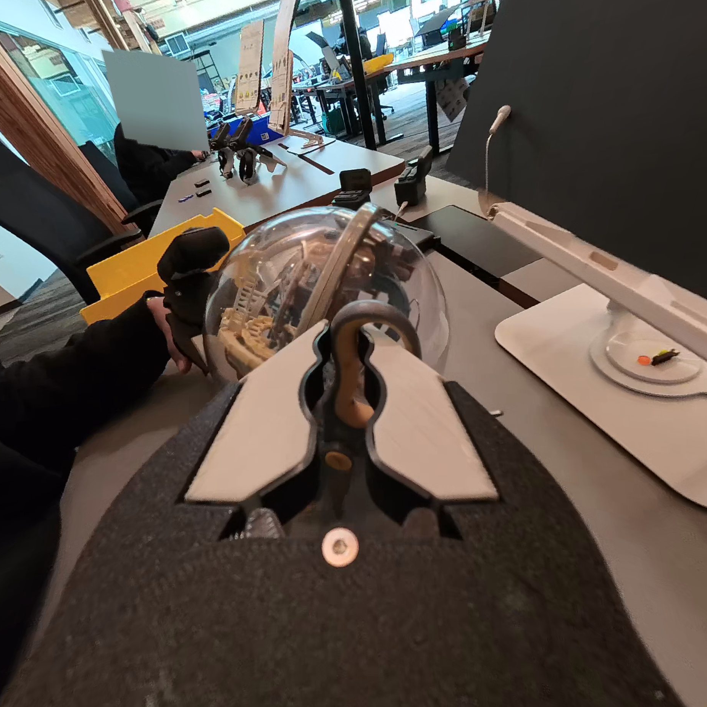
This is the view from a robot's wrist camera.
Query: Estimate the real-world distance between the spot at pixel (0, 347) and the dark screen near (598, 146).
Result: Roughly 3.99 m
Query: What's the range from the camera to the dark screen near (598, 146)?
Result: Roughly 0.19 m
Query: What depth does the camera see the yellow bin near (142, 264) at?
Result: Roughly 0.64 m
